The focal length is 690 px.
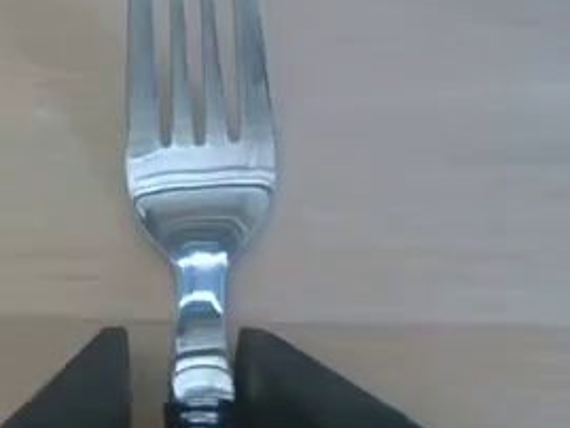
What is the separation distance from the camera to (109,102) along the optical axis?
4.92 inches

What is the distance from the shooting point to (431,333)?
0.361ft

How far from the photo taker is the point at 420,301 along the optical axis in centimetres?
11.2

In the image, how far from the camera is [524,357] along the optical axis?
10.9 centimetres

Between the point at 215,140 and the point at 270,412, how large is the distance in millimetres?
49

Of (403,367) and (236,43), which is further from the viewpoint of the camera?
(236,43)

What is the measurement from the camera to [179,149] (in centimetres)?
11.6

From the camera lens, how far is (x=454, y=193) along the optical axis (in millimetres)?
121

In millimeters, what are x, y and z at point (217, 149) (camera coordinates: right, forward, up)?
(-12, 117, 11)

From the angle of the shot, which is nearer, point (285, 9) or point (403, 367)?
point (403, 367)

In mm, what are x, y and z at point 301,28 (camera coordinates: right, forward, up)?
(2, 136, 35)

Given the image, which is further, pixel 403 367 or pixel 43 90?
pixel 43 90

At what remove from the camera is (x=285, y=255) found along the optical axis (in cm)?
11.4

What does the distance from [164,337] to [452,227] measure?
0.05 metres

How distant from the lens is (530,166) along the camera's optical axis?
124mm

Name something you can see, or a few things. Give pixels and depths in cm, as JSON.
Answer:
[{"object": "silver fork", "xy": [198, 138], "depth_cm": 11.8}]

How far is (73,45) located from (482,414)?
0.316ft

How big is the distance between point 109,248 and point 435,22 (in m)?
0.07
